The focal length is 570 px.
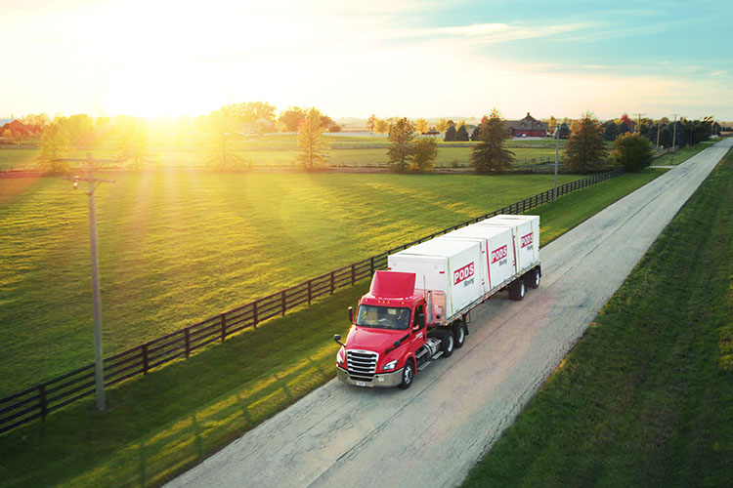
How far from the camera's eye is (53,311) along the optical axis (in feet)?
90.3

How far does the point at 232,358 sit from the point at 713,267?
27075 millimetres

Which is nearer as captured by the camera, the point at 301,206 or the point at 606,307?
the point at 606,307

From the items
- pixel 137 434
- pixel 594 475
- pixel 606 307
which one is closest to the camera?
pixel 594 475

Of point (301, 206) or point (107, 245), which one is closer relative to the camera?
point (107, 245)

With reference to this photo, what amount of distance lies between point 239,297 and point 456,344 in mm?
13188

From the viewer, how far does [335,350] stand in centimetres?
2142

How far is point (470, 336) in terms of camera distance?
22.4 metres

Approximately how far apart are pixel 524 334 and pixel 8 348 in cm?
2053

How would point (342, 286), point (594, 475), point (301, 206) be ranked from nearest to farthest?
point (594, 475), point (342, 286), point (301, 206)

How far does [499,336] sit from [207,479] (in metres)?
12.7

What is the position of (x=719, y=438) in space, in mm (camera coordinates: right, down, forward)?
(8878, 4900, 14344)

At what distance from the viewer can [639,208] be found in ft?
175

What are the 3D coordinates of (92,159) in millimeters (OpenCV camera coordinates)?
(-7602, -2344, 15828)

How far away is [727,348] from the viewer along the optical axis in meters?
20.0

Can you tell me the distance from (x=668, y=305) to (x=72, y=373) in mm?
23896

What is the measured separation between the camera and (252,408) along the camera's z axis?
670 inches

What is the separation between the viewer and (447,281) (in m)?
19.7

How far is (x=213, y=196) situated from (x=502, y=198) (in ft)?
115

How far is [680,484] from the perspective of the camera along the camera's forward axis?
41.3 ft

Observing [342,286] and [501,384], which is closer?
[501,384]

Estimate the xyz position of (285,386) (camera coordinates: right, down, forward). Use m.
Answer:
(-2.61, 4.60, 18.45)

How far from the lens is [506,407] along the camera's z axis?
1644 centimetres
